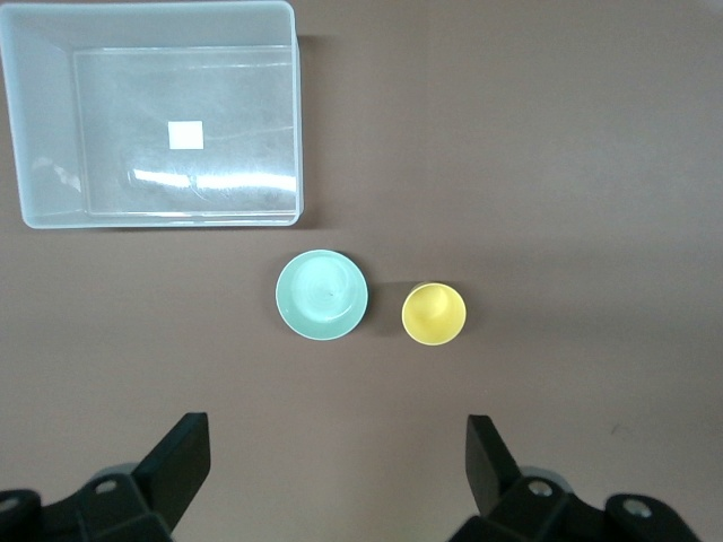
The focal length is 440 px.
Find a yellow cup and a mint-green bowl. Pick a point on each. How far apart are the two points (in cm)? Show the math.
Yellow cup: pixel (433, 309), depth ≈ 59.8 cm
Mint-green bowl: pixel (322, 294), depth ≈ 61.0 cm
Offset in the image plane ≈ 15.3 cm
Depth offset = 61.0 - 59.8 = 1.2 cm
Total distance = sqrt(offset in the image plane^2 + depth offset^2) = sqrt(15.3^2 + 1.2^2) = 15.3 cm
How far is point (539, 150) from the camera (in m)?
0.58
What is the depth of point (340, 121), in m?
0.58
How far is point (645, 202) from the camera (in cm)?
59.1
